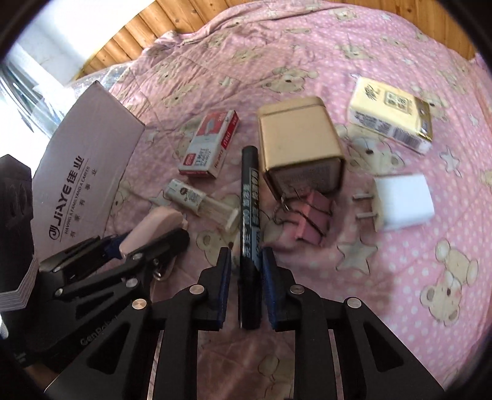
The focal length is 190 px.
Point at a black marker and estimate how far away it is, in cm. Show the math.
Location: (250, 264)
Endpoints: (240, 237), (261, 237)
Apparent size = 261 - 240 = 21 px
True size ~ 1.3 cm
Depth = focal length * true size / apparent size = 190 * 1.3 / 21 = 11.8 cm
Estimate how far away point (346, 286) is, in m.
0.094
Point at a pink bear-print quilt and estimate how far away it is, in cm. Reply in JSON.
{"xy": [181, 74], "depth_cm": 28.6}
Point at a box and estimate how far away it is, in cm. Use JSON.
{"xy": [301, 154], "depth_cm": 9.0}
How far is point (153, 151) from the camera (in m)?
0.214
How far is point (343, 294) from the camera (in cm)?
9.2
